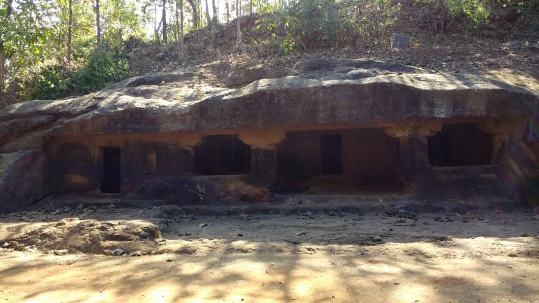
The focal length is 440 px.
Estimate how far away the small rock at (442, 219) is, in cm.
664.6
